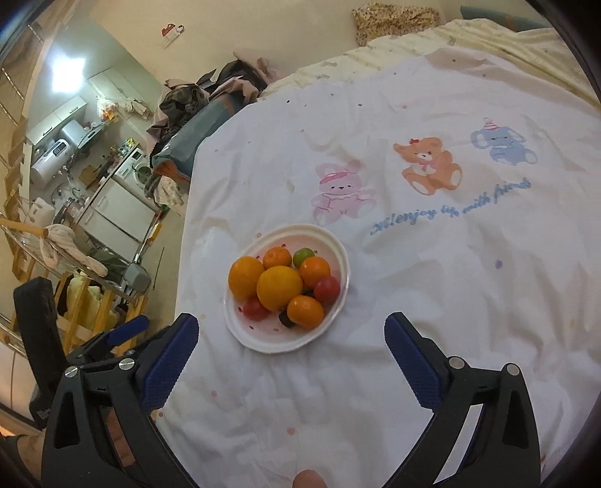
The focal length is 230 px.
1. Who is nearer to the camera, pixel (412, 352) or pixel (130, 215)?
Pixel (412, 352)
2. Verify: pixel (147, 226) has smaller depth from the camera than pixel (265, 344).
No
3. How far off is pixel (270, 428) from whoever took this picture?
21.9 cm
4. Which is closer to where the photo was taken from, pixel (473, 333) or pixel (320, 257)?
Pixel (473, 333)
